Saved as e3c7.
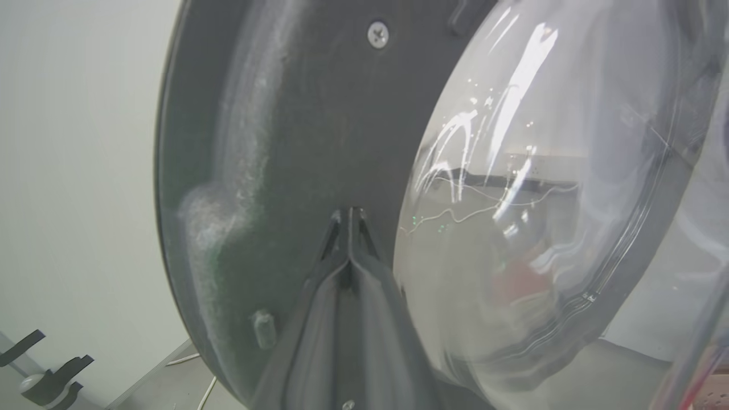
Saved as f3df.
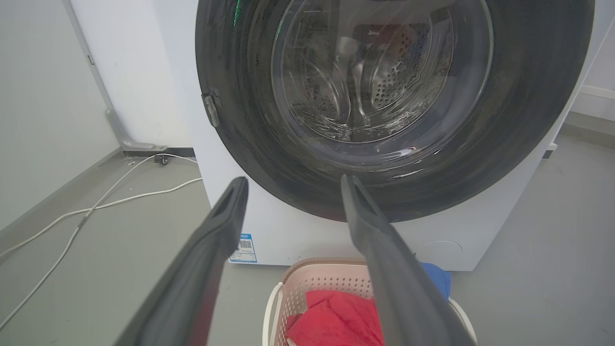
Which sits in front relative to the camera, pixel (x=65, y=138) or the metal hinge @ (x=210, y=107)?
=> The metal hinge @ (x=210, y=107)
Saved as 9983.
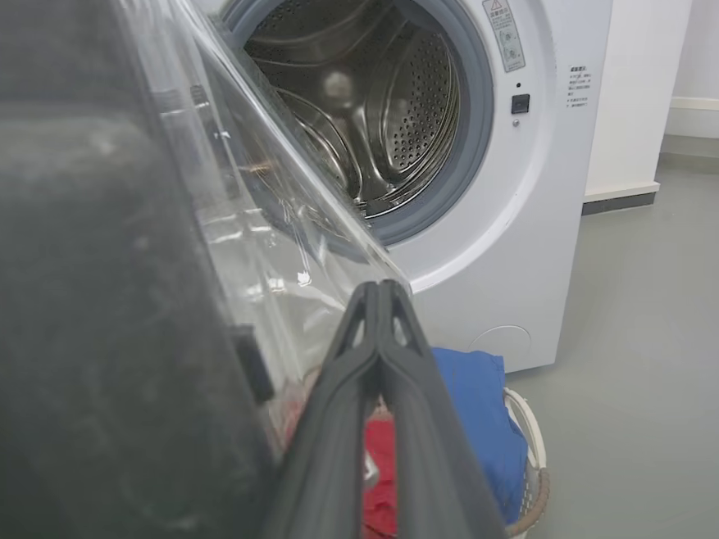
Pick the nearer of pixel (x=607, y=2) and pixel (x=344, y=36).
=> Pixel (x=607, y=2)
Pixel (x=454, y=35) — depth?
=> 43.5 centimeters
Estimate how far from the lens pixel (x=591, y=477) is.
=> 54.6 centimeters
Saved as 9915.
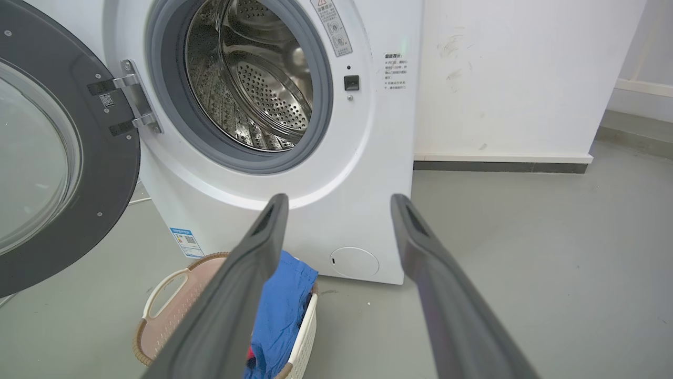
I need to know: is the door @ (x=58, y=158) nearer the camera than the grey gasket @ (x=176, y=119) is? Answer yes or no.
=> Yes
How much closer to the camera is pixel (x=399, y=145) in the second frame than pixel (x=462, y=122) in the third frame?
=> 7.8 centimeters
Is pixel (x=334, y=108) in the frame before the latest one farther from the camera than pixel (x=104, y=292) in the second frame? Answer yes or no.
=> Yes
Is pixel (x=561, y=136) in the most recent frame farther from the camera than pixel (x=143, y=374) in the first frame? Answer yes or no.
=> Yes
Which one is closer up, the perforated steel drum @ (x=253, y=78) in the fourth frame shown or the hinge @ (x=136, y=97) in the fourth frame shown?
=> The hinge
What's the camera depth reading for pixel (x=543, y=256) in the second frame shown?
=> 61.7 centimeters
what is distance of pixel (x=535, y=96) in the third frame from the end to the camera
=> 29.5 centimeters
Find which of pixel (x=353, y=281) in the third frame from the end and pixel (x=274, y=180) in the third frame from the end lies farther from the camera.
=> Pixel (x=353, y=281) in the third frame from the end
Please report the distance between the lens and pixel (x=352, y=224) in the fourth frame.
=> 53.3 centimeters
